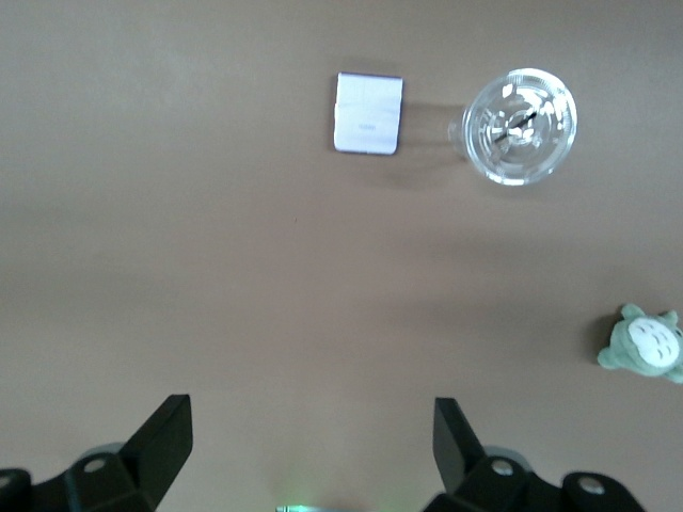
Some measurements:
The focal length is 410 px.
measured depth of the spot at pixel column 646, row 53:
47.5 cm.
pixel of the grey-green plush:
column 642, row 344
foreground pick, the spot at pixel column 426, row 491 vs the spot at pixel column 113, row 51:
The spot at pixel column 113, row 51.
